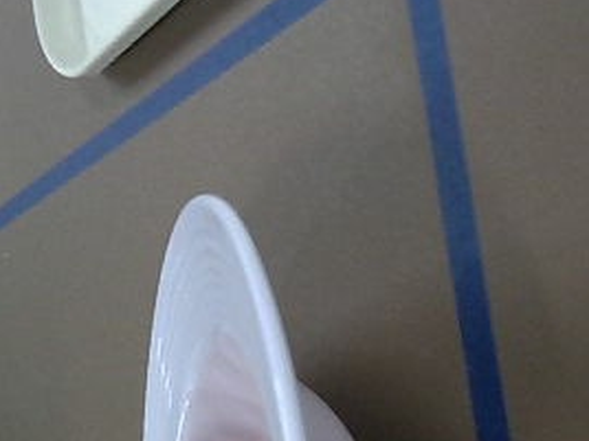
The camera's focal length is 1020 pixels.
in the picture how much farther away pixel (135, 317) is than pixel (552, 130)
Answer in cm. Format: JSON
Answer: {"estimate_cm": 15.4}
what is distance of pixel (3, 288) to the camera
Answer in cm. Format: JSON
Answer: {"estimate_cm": 48.1}
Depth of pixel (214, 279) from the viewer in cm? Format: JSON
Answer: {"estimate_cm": 25.3}
